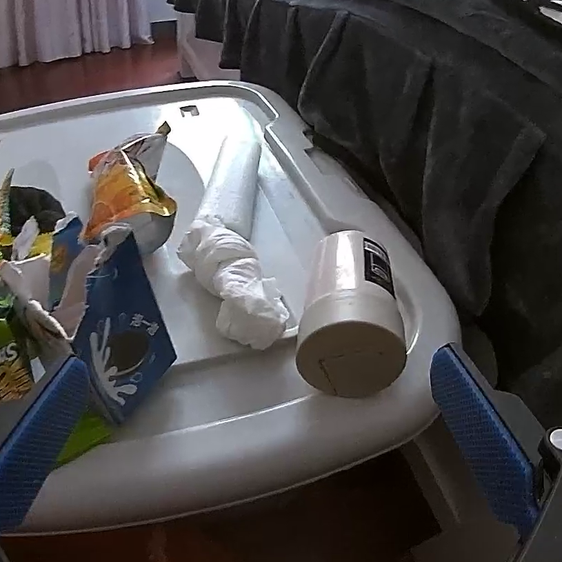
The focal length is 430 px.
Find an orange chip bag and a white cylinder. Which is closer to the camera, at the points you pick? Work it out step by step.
Orange chip bag: pixel (124, 193), depth: about 25.6 cm
White cylinder: pixel (349, 311), depth: about 17.2 cm
Compare the depths: 17.2 < 25.6
Closer to the camera: white cylinder
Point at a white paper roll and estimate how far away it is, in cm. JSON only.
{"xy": [232, 234], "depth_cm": 24.1}
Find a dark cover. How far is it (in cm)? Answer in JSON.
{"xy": [531, 145], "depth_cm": 20.4}
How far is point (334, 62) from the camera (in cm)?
37.1
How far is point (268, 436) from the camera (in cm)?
17.7
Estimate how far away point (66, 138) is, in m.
0.405
